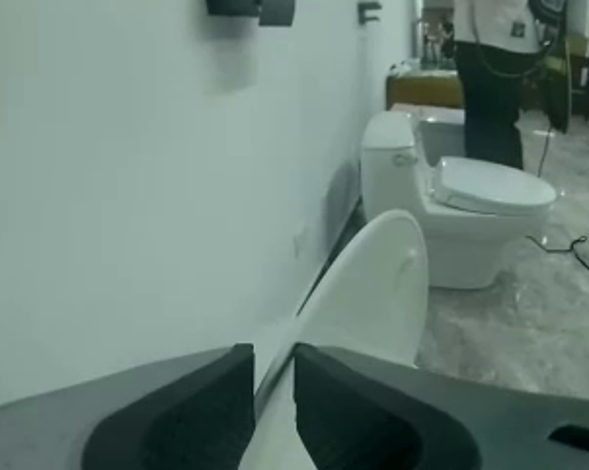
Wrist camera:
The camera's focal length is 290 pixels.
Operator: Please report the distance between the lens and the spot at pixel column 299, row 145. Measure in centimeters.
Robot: 82.7 cm
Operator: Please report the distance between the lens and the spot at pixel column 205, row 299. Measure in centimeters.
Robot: 56.6 cm
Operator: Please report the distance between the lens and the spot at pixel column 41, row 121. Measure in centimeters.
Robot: 23.4 cm
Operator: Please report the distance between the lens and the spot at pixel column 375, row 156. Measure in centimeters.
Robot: 91.9 cm
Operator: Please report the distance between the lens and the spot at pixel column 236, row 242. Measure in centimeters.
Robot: 63.0 cm
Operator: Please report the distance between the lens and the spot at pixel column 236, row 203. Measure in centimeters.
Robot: 60.1 cm
